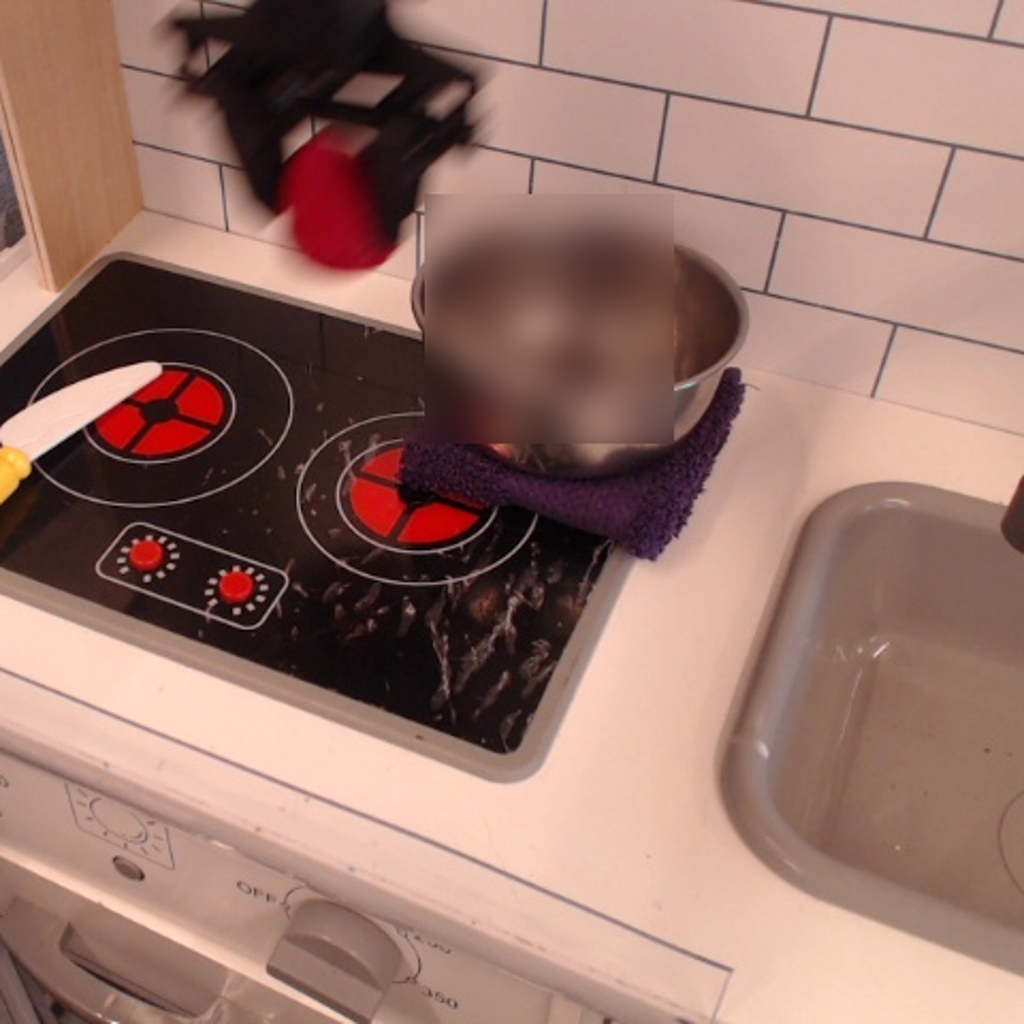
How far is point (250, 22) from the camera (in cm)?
40.5
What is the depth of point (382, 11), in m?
0.398
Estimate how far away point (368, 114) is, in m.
0.405
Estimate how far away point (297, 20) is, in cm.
38.0
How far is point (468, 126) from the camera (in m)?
0.398
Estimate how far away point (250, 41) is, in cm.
39.8
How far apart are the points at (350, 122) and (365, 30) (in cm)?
3.1
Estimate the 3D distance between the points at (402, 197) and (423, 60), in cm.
4.4
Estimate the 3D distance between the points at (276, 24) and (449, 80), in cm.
5.4
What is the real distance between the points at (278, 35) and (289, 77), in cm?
3.0
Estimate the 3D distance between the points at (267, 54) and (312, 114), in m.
0.026
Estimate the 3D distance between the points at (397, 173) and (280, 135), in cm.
5.1
